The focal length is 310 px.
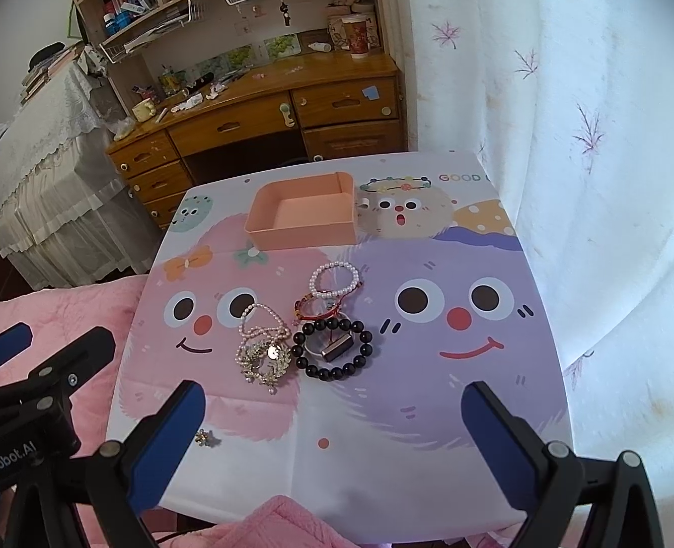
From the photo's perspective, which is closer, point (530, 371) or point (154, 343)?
point (530, 371)

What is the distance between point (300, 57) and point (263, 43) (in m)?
0.234

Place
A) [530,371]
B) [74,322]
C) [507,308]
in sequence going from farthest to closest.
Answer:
[74,322]
[507,308]
[530,371]

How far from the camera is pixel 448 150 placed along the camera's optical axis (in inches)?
25.65

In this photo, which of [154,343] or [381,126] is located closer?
[154,343]

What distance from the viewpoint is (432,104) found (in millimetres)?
579

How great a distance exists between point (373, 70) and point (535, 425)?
0.993 metres

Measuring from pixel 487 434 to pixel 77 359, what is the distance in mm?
164

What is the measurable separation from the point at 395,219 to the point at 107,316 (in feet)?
2.494

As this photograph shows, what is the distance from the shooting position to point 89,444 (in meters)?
0.464

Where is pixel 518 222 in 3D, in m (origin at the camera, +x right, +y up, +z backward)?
(0.288, 0.085, -0.425)

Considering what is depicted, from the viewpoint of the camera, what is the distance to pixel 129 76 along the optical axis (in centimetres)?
100.6

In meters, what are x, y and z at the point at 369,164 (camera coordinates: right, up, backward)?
(0.067, 0.224, -0.602)

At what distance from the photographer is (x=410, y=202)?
0.518 metres

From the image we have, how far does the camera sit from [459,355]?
34.7cm

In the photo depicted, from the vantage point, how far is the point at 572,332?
0.290 metres

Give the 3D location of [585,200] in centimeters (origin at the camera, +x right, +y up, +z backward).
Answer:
(25.4, 8.0, -23.3)

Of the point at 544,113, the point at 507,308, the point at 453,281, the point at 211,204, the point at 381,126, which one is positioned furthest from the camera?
the point at 381,126

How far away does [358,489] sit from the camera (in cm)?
27.6

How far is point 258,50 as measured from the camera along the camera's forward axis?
115.7 centimetres

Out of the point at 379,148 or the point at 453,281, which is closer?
the point at 453,281

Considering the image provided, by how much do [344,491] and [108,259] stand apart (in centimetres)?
174.1

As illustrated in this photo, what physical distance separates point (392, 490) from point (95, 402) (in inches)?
27.96
